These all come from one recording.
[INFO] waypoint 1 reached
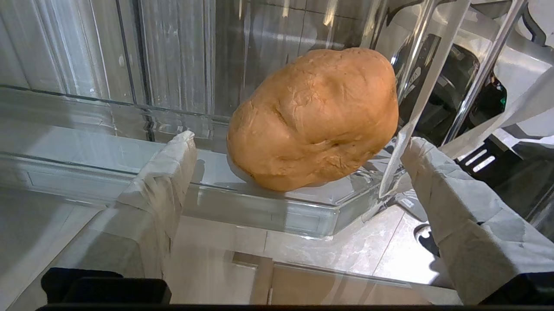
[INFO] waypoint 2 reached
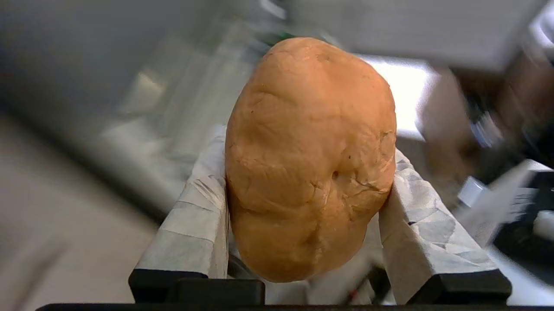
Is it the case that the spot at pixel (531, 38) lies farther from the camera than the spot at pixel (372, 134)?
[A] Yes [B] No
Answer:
[A] Yes
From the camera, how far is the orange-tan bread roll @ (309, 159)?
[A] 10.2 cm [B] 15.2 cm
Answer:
[A] 10.2 cm
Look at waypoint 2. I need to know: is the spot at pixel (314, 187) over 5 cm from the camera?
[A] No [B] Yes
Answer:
[B] Yes
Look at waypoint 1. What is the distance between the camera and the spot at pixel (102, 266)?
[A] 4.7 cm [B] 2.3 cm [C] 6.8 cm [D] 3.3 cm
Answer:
[C] 6.8 cm
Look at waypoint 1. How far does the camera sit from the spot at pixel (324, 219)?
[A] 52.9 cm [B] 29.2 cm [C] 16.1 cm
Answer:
[C] 16.1 cm
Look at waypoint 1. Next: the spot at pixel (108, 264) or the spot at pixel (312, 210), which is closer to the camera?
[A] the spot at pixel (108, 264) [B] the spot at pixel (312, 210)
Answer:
[A] the spot at pixel (108, 264)
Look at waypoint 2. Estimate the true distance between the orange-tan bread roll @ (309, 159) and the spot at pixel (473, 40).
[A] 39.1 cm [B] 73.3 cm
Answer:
[B] 73.3 cm
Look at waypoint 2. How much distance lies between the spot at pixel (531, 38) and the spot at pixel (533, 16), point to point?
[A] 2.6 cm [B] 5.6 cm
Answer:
[B] 5.6 cm
